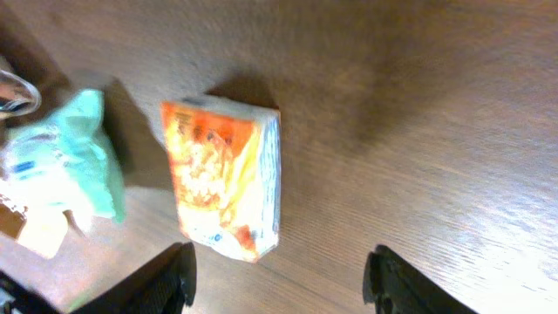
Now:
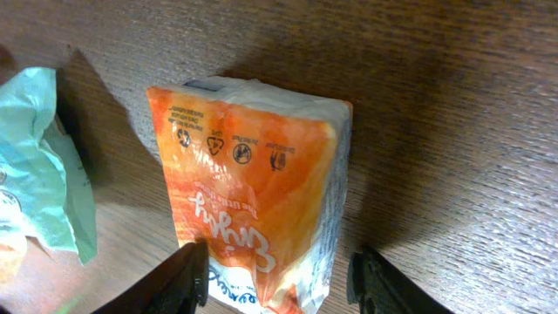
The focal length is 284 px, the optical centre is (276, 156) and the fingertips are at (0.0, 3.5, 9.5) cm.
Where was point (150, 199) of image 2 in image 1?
[162, 180]
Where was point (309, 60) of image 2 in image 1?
[256, 86]
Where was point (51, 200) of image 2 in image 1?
[97, 179]
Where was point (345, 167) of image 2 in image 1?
[277, 149]
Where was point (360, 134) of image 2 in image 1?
[287, 129]
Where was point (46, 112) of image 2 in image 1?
[96, 119]
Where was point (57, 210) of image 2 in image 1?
[100, 186]
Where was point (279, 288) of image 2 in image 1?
[235, 223]
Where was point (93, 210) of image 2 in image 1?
[123, 188]
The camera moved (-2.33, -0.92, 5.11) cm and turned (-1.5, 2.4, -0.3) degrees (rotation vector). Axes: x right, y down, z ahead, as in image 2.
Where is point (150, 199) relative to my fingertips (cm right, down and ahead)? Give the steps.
In image 1: (162, 180)
Lens distortion: small
Without the rotation = (162, 180) rotated by (1.5, -2.4, 0.3) degrees = (148, 172)
Shift in y = 172 - 199 = -27 px
Pixels from centre = 172 - 156 = 16 px
Depth = (focal length × move down - pixels from centre × move ahead) / shift = (284 × (-0.92) - 16 × 5.11) / (-27) = (-261.28 - 81.76) / (-27) = -343.04 / (-27) = 12.7 cm
Right of the camera = (x - centre x) × depth / focal length = (150 - 276) × 12.7 / 284 = -5.6 cm
Down from the camera = (y - centre y) × depth / focal length = (199 - 156) × 12.7 / 284 = 1.9 cm
From the fingertips = (right, down, depth) - fingertips = (-5.6, 1.9, 12.7) - (0.0, 3.5, 9.5) = (-5.6, -1.6, 3.2) cm
Between the fingers? no
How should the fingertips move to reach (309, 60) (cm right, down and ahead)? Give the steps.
In image 1: (256, 86)
Lens distortion: small
Without the rotation = (256, 86) rotated by (1.5, -2.4, 0.3) degrees = (244, 78)
Shift in x = 244 - 309 = -65 px
Pixels from centre = 244 - 276 = -32 px
Depth = (focal length × move right - pixels from centre × move ahead) / shift = (284 × (-2.33) - (-32) × 5.11) / (-65) = (-661.72 - (-163.52)) / (-65) = -498.2 / (-65) = 7.7 cm
Right of the camera = (x - centre x) × depth / focal length = (309 - 276) × 7.7 / 284 = 0.9 cm
Down from the camera = (y - centre y) × depth / focal length = (60 - 156) × 7.7 / 284 = -2.6 cm
From the fingertips = (right, down, depth) - fingertips = (0.9, -2.6, 7.7) - (0.0, 3.5, 9.5) = (0.9, -6.1, -1.8) cm
Between the fingers? no
